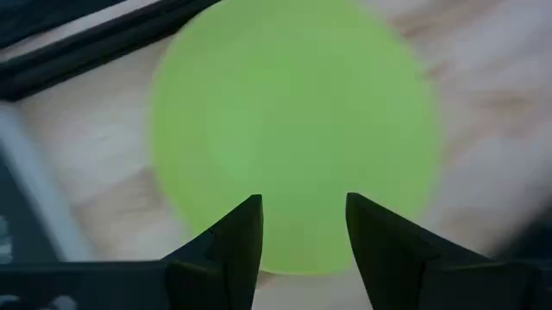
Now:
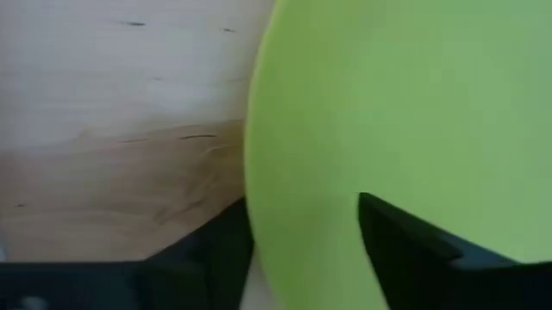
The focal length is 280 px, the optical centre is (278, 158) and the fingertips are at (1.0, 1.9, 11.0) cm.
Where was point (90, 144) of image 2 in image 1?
[106, 187]
